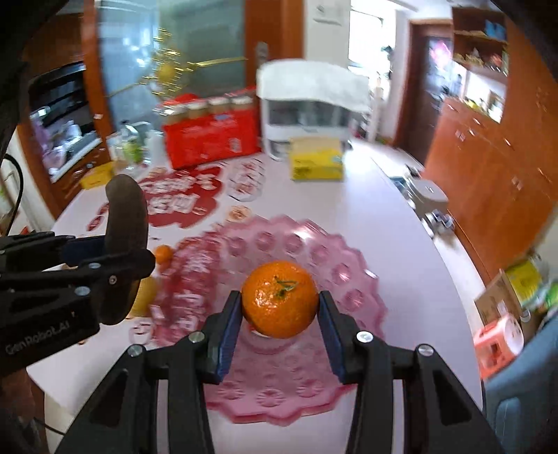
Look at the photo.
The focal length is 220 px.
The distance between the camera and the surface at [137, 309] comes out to 23.9 cm.
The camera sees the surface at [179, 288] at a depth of 25.0 cm.
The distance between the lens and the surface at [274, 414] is 14.8 cm.
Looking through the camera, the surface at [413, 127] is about 227.2 cm away.
